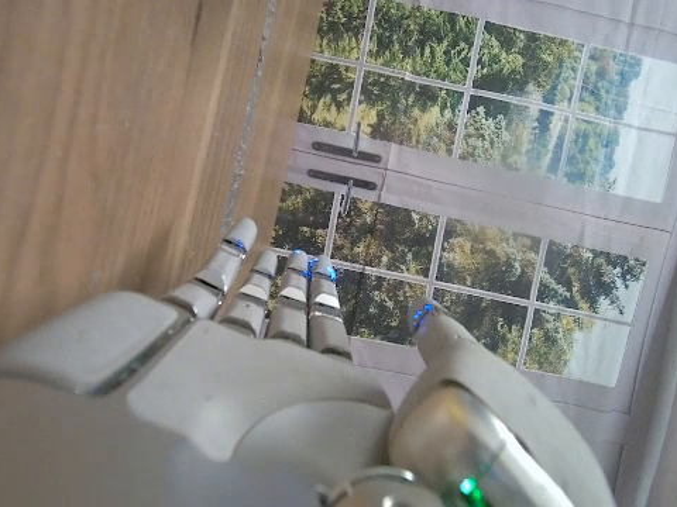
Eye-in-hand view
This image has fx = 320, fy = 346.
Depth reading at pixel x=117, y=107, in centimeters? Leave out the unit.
13.5
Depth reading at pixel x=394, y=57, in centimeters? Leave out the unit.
56.2
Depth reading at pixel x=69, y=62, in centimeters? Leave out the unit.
11.0
